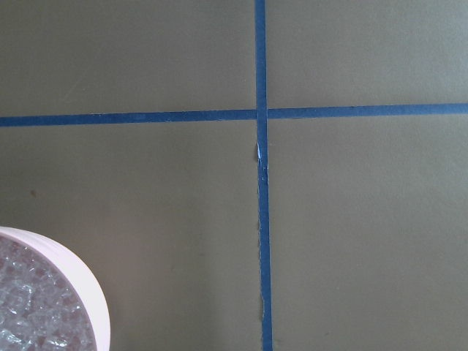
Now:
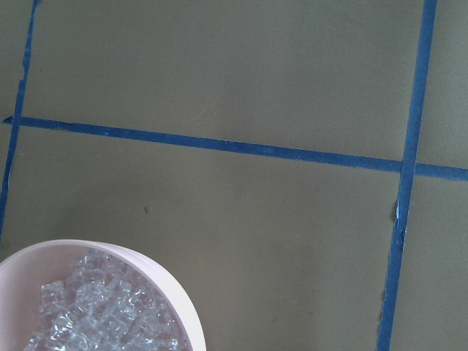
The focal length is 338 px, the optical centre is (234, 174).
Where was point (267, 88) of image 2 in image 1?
[129, 59]
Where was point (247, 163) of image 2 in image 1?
[123, 132]
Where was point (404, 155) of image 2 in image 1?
[256, 103]
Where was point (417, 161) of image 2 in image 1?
[268, 107]
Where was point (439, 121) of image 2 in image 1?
[280, 70]
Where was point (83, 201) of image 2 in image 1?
out of view
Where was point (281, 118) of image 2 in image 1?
[147, 86]
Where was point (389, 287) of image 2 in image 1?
[262, 217]
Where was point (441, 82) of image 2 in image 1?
[277, 37]
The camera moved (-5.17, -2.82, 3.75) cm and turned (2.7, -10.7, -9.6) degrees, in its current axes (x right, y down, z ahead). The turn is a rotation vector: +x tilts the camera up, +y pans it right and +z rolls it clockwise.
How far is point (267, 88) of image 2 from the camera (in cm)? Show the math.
Same point in image 1: (129, 59)
Lens distortion: small
Without the rotation = (129, 59) rotated by (-2.7, 10.7, 9.6) degrees = (214, 70)
Disparity in x = 214 - 267 = -53 px
Pixels from centre = 214 - 234 = -20 px
Depth = (focal length * move right - pixels from centre * move ahead) / disparity = (338 * (-5.17) - (-20) * 3.75) / (-53) = (-1747.46 - (-75)) / (-53) = -1672.46 / (-53) = 31.6 cm
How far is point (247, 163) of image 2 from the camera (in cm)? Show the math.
Same point in image 1: (123, 132)
Lens distortion: small
Without the rotation = (123, 132) rotated by (-2.7, 10.7, 9.6) degrees = (197, 137)
Disparity in x = 197 - 247 = -50 px
Pixels from centre = 197 - 234 = -37 px
Depth = (focal length * move right - pixels from centre * move ahead) / disparity = (338 * (-5.17) - (-37) * 3.75) / (-50) = (-1747.46 - (-138.75)) / (-50) = -1608.71 / (-50) = 32.2 cm
